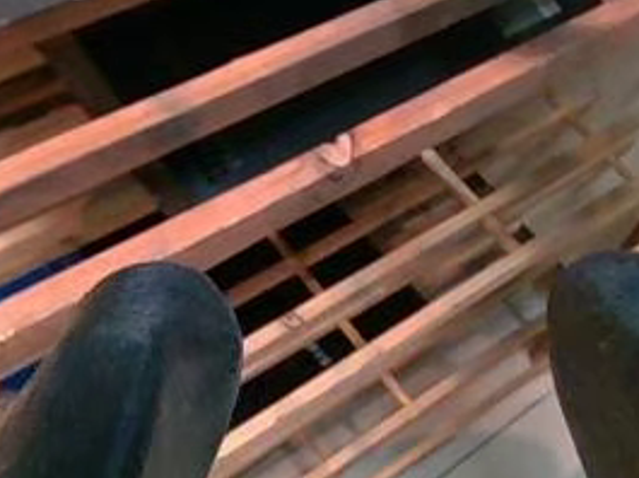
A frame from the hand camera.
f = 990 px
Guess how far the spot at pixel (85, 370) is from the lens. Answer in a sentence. The spot at pixel (85, 370) has a depth from the camera of 7.7 cm.
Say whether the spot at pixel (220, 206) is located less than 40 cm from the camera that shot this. Yep.
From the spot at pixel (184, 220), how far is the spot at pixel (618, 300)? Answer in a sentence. Between the spot at pixel (184, 220) and the spot at pixel (618, 300), the distance is 13.2 cm.
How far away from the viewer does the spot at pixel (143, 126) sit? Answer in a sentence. The distance between the camera and the spot at pixel (143, 126) comes out to 20.3 cm.
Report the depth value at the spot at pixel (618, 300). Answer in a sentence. The estimated depth of the spot at pixel (618, 300) from the camera is 8.9 cm.
